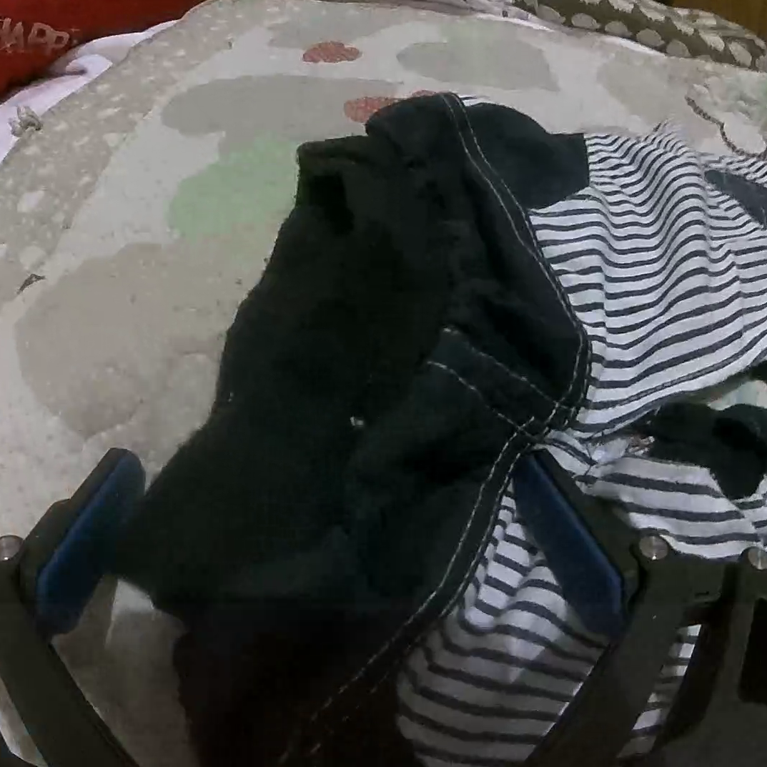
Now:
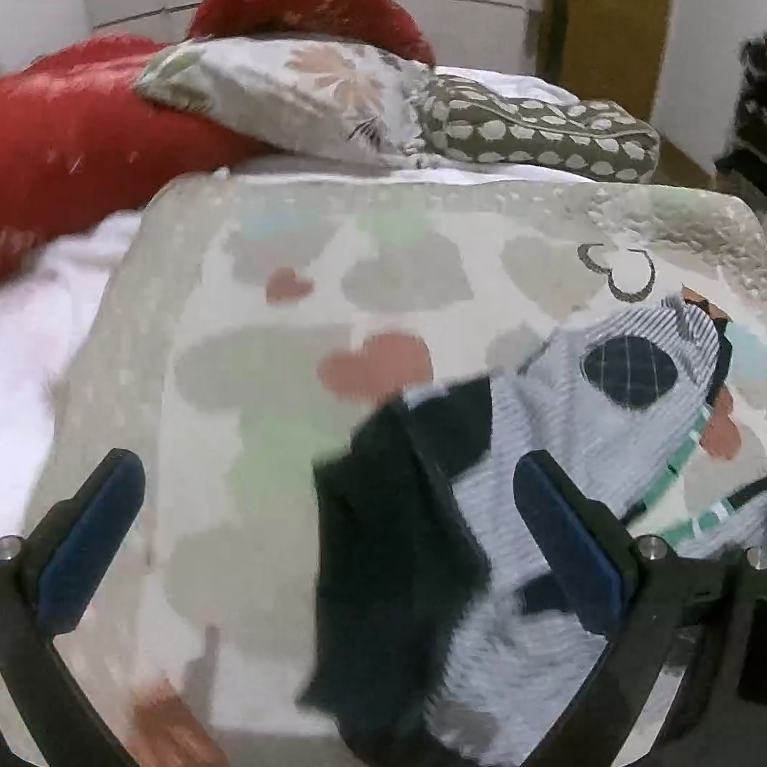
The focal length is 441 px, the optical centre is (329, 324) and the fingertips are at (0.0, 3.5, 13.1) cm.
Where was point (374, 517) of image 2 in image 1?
[383, 212]
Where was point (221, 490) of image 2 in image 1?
[164, 201]
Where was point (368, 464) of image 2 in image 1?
[389, 146]
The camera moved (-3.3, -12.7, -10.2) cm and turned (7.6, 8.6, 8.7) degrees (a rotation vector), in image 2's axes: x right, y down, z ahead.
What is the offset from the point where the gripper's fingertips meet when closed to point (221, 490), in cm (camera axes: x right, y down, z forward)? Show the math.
Same point in image 1: (164, 201)
Lens distortion: too large to triangulate
Estimated depth ≈ 27.2 cm
Right of the camera ≈ -7.2 cm
Down from the camera ≈ 11.1 cm
From the fingertips = (right, down, depth) - fingertips = (-7.2, 11.1, 27.2) - (0.0, 3.5, 13.1) = (-7.2, 7.6, 14.1) cm
Would the fingertips close on that exact spot? no
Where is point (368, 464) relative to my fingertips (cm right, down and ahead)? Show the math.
Same point in image 1: (389, 146)
Lens distortion: small
With the camera's turn undone = (389, 146) rotated by (-7.6, -8.6, -8.7) degrees = (300, 210)
Disparity in y = 210 - 464 = -254 px
Pixels from centre = 210 - 324 = -114 px
Depth = (focal length * move down - pixels from centre * move ahead) / disparity = (441 * (-12.7) - (-114) * (-10.2)) / (-254) = (-5600.7 - 1162.8) / (-254) = -6763.5 / (-254) = 26.6 cm
Right of the camera ≈ 2.5 cm
Down from the camera ≈ 8.8 cm
From the fingertips = (right, down, depth) - fingertips = (2.5, 8.8, 26.6) - (0.0, 3.5, 13.1) = (2.5, 5.3, 13.5) cm
Would the fingertips close on that exact spot? no
